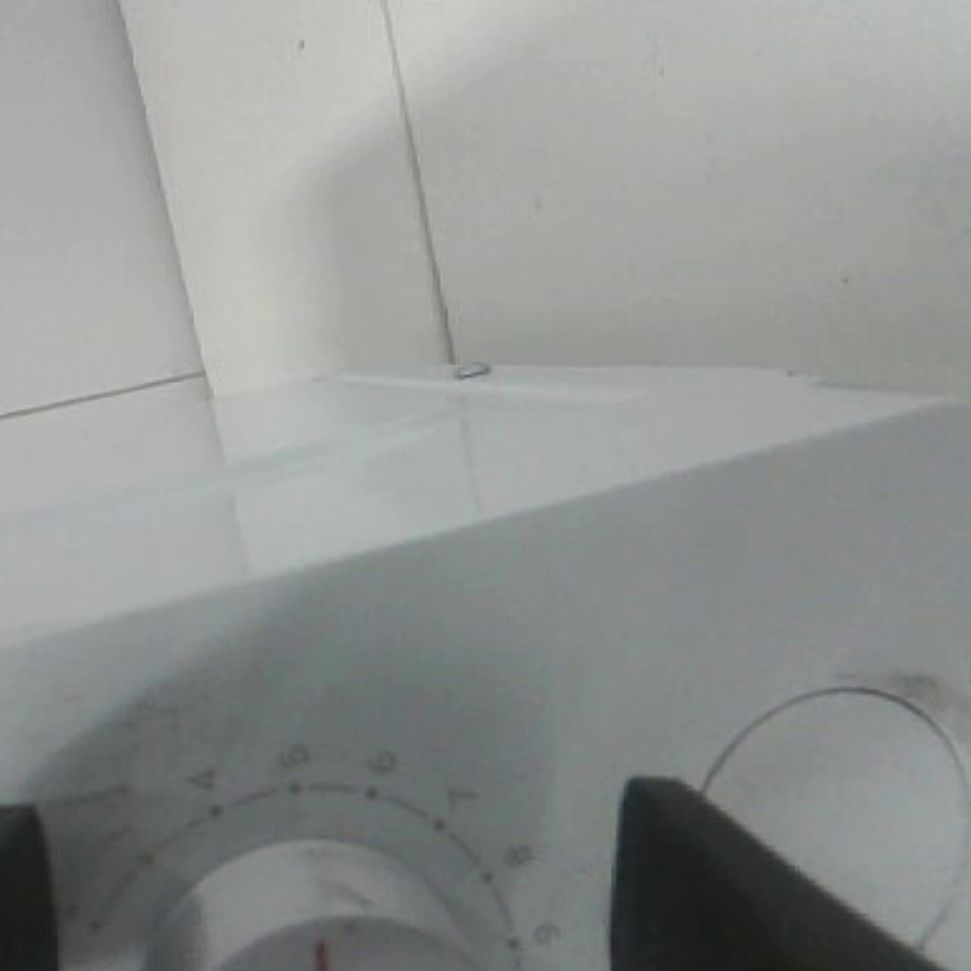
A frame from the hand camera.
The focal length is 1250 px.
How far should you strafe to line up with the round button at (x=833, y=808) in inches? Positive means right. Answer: 2.3
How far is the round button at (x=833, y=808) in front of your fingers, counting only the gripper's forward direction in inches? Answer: 0.8
